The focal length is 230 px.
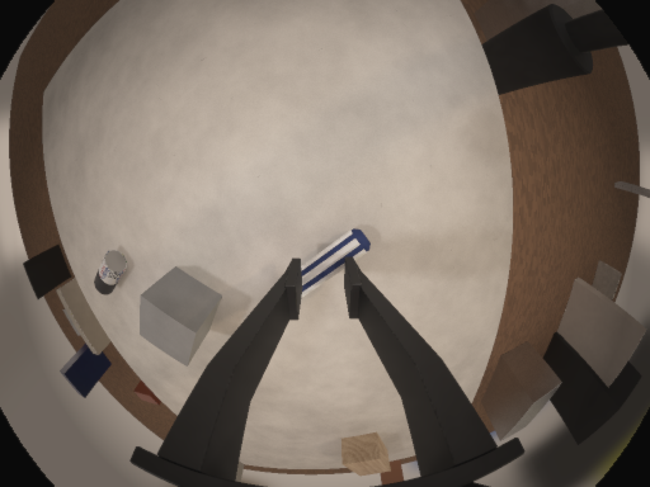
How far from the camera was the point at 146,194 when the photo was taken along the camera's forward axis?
14.0cm

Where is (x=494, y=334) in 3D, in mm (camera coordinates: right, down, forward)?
(187, 100, 186)

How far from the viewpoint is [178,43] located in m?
0.099

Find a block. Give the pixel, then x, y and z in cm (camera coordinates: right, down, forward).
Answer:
(178,313), at (-9.9, 4.8, 12.6)

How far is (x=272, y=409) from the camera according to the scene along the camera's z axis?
8.96 inches

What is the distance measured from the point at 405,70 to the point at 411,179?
76 mm

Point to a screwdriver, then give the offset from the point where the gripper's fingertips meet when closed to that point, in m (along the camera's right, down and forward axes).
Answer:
[333, 259], offset (0.006, -0.009, 0.000)

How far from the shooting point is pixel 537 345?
1402 mm

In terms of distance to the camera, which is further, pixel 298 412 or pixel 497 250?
pixel 298 412

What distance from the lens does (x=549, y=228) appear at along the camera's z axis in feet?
3.294

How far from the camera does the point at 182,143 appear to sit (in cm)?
12.8

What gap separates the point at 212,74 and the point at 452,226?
0.204 metres

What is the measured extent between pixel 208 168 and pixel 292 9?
0.131 metres

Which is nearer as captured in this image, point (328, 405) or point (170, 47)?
point (170, 47)

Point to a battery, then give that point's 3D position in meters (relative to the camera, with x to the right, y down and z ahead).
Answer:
(109,272), at (-0.194, 0.026, 0.137)

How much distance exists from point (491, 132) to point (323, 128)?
126 millimetres

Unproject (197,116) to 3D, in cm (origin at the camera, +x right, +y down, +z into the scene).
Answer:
(-8.9, -8.9, 12.2)

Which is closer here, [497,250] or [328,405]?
[497,250]

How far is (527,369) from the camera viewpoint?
111.3cm

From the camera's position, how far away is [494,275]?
161mm
